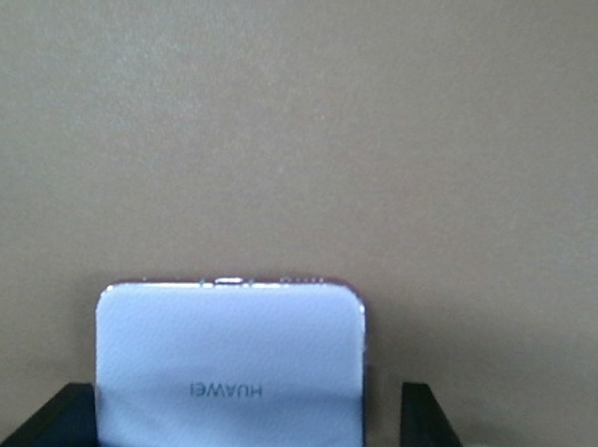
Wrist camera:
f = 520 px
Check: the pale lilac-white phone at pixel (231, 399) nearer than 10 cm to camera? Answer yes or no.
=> No.
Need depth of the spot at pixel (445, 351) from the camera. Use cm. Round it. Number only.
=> 16
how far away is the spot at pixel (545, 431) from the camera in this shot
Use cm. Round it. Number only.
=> 16
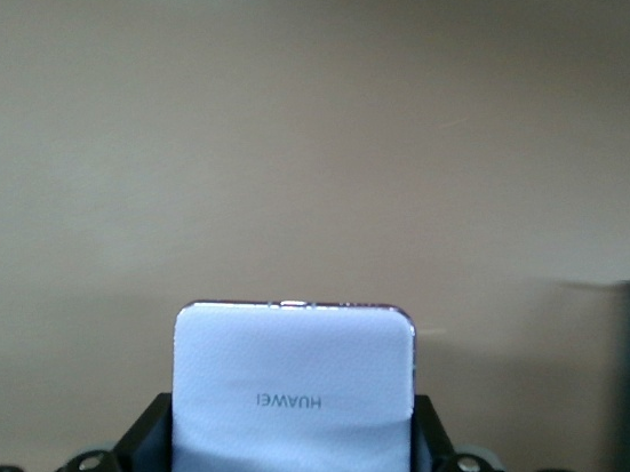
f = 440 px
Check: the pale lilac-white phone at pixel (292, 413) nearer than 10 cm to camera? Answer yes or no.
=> No.
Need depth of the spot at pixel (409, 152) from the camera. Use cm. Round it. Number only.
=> 29
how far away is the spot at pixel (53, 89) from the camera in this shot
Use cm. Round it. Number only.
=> 27
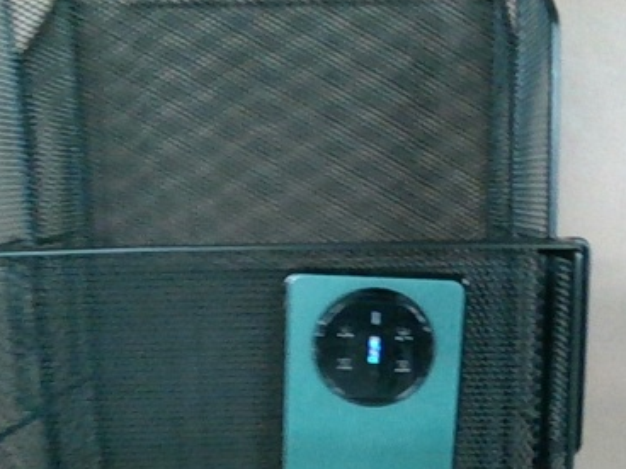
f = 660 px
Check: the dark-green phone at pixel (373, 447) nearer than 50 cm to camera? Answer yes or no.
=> Yes.
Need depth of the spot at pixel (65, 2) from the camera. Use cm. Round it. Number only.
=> 38
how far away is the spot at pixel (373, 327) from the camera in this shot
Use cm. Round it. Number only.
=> 25
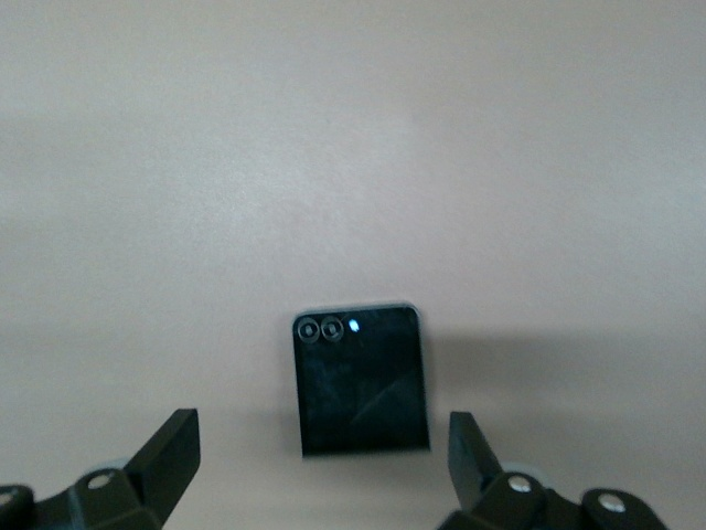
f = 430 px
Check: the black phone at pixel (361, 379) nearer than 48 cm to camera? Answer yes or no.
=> Yes.
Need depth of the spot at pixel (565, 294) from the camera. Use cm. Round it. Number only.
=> 24
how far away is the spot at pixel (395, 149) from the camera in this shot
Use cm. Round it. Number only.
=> 25
